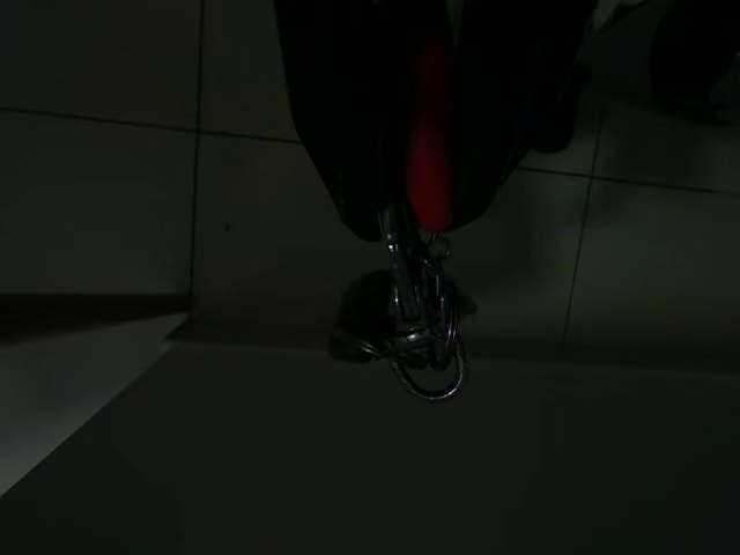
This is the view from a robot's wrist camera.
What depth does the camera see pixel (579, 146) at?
66.3 cm
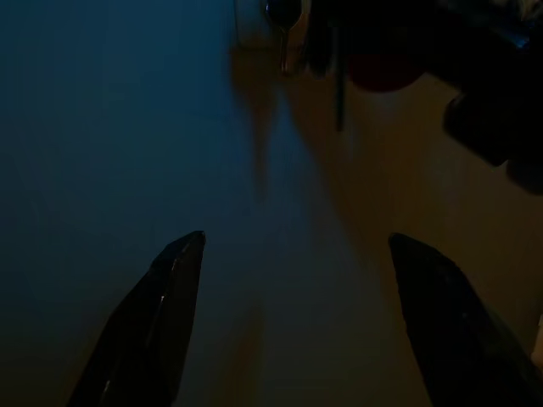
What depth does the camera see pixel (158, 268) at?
8.3 cm
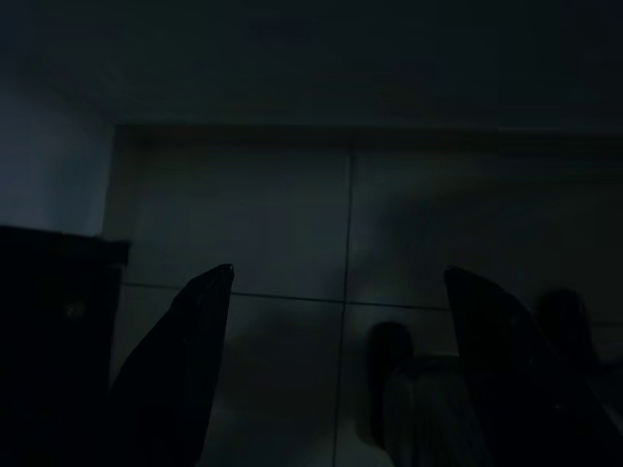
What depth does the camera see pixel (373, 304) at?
61.0 cm
